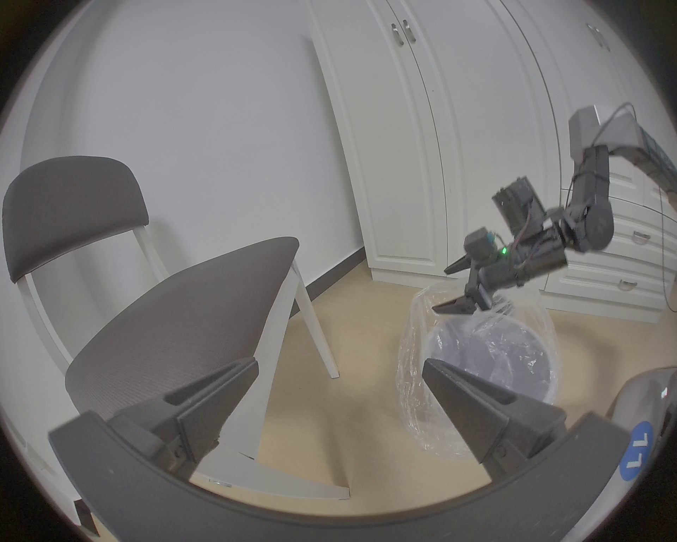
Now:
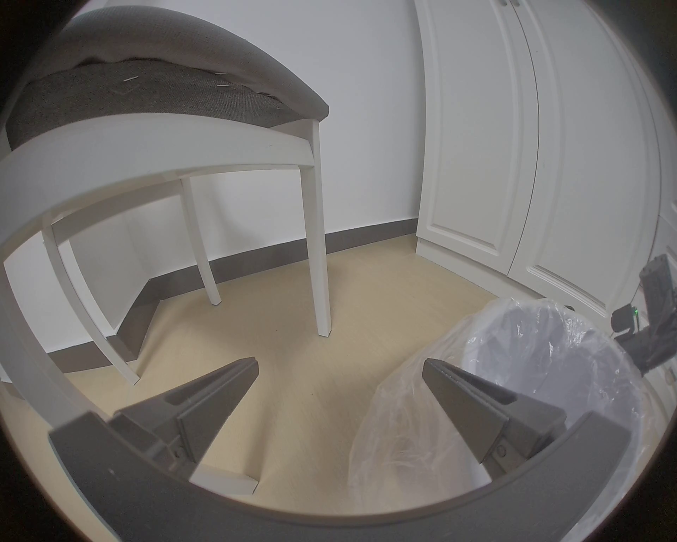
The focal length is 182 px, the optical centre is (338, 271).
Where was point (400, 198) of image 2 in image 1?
[345, 237]
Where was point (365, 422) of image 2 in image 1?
[391, 419]
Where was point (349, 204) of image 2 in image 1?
[308, 261]
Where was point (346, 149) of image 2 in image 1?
[292, 218]
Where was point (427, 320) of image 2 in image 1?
[401, 334]
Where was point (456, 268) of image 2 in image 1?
[408, 282]
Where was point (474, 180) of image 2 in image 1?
[400, 216]
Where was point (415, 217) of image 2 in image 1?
[361, 248]
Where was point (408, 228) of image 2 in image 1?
[358, 259]
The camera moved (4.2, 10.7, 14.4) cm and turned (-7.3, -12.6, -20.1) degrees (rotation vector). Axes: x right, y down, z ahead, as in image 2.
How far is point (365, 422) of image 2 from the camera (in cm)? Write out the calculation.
In image 1: (391, 419)
Lens distortion: too large to triangulate
Depth by eye ≈ 24.1 cm
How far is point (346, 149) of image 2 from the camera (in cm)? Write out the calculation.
In image 1: (292, 218)
Lens distortion: too large to triangulate
Depth by eye ≈ 63.0 cm
